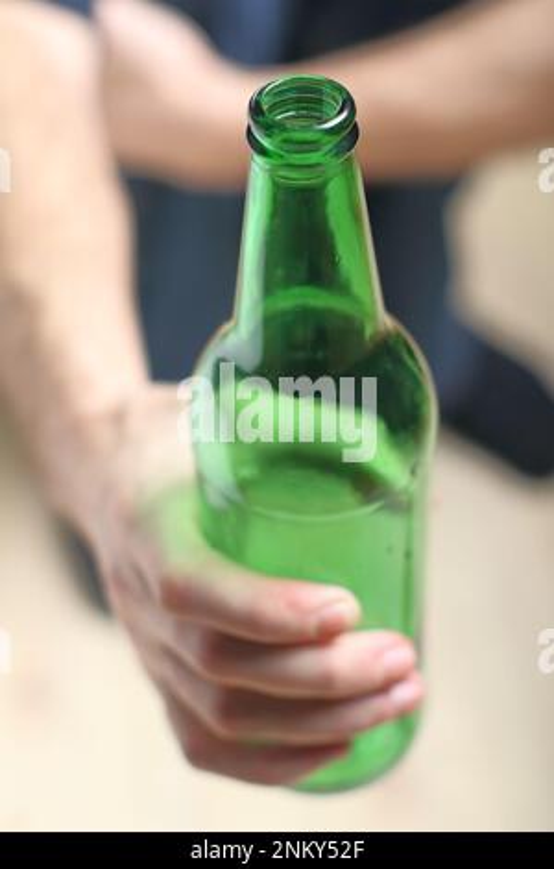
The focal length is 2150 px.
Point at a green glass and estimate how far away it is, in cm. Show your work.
Location: (337, 342)
Opposite edges: (292, 76), (353, 781)
Apparent size = √((353 − 292)² + (781 − 76)²) = 708 px
Real size ≈ 19.0 cm
Depth = focal length × real size ÷ apparent size = 2150 × 19.0 ÷ 708 = 57.7 cm
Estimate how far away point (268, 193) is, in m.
0.531
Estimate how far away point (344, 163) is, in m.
0.524
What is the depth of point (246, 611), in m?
0.570
